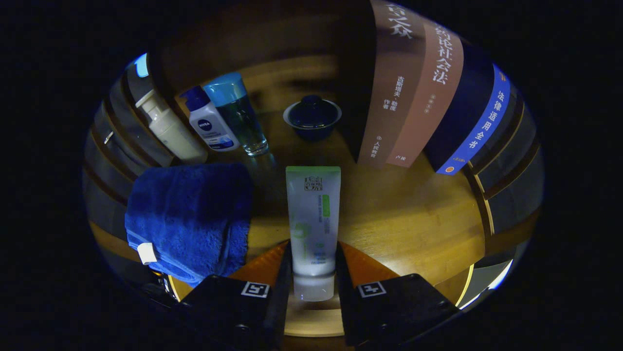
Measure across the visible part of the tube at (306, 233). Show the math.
Actual span ~ 3.5 cm
Opposite edges: (290, 233), (337, 233)
Apparent span = 337 - 290 = 47 px
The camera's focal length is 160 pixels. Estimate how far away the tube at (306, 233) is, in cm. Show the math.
Depth = focal length * actual span / apparent span = 160 * 3.5 / 47 = 11.9 cm
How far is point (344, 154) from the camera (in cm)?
20.0
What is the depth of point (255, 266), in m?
0.087
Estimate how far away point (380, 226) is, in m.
0.151
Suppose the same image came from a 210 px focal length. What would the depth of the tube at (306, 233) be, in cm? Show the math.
Depth = focal length * actual span / apparent span = 210 * 3.5 / 47 = 15.6 cm
